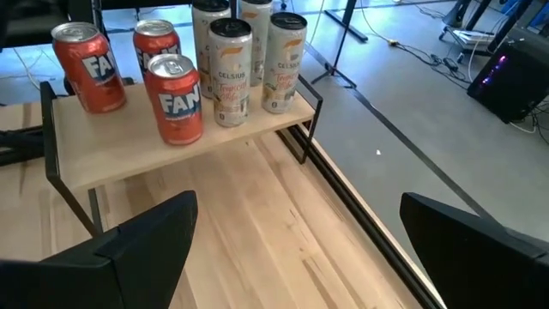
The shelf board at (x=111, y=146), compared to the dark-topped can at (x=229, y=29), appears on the left side in the image.
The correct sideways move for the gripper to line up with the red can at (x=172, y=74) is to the left.
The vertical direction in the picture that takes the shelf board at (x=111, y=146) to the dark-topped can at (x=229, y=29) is up.
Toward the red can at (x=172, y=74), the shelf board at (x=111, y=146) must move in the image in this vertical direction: up.
